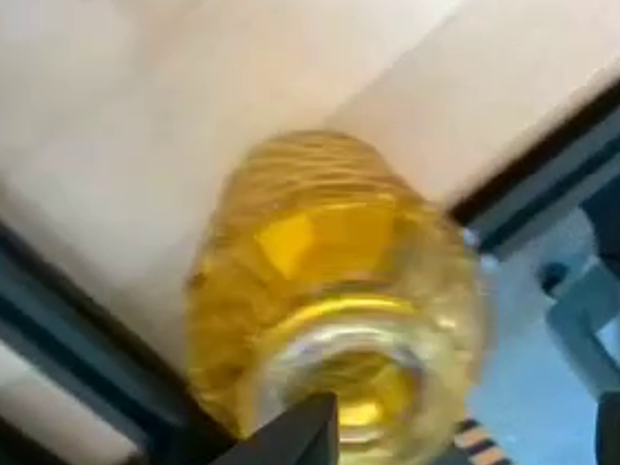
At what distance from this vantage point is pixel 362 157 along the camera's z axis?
20.7 cm

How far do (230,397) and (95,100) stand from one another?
0.11 metres

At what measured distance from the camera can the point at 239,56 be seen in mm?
218

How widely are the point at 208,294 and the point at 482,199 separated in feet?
0.39

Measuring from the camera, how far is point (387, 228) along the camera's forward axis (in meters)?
0.15

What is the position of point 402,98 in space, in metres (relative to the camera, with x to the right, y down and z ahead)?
(0.030, -0.042, 0.226)

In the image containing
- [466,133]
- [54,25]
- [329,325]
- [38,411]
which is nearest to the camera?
[329,325]

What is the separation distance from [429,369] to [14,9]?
15.2 cm

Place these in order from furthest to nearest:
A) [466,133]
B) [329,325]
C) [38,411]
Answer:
[38,411], [466,133], [329,325]

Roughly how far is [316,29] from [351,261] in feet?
0.32

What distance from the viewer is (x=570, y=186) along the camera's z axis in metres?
0.24

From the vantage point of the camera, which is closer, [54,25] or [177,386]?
[54,25]

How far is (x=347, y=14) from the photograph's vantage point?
215mm

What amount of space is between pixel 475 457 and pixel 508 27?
0.17m

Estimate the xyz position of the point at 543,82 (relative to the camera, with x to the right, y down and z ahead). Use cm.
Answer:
(7.5, -4.8, 22.7)

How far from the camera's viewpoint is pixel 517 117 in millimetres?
231

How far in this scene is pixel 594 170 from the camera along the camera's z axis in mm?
237

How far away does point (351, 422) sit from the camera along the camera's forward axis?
0.14 metres

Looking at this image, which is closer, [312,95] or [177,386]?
[312,95]

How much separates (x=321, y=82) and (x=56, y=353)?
11.8 cm

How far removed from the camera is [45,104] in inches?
8.64

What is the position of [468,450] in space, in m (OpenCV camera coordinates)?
(0.065, 0.089, 0.280)
